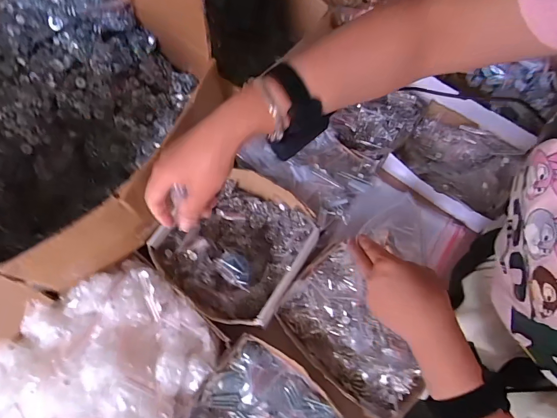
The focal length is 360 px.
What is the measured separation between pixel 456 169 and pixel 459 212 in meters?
0.089

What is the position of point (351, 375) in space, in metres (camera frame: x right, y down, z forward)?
(0.108, 0.246, 0.537)

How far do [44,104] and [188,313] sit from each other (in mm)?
364

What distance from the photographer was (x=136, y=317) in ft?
1.610

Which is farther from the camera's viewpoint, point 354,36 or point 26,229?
point 26,229

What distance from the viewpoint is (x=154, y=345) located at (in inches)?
19.68

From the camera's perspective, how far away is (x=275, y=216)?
0.614 meters

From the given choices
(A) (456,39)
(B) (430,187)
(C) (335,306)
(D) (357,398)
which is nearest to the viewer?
(A) (456,39)

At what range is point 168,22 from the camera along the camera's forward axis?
1.698 ft

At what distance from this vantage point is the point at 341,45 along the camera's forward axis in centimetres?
34.9

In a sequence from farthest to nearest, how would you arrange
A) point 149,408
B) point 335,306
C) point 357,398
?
1. point 335,306
2. point 357,398
3. point 149,408

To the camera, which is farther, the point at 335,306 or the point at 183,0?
the point at 335,306

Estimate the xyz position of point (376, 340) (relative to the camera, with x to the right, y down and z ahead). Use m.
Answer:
(0.143, 0.193, 0.532)

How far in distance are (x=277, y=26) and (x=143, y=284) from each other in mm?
555

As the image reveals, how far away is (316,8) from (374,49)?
361 millimetres

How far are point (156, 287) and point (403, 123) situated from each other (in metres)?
0.494

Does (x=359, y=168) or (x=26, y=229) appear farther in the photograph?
(x=359, y=168)

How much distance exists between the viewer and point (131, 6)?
522 mm

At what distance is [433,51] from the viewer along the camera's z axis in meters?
0.336

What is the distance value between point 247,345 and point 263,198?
0.237 m

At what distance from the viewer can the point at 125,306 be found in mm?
488

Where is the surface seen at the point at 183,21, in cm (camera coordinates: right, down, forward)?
(-12.9, -25.5, 49.2)

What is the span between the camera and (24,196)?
0.521 meters
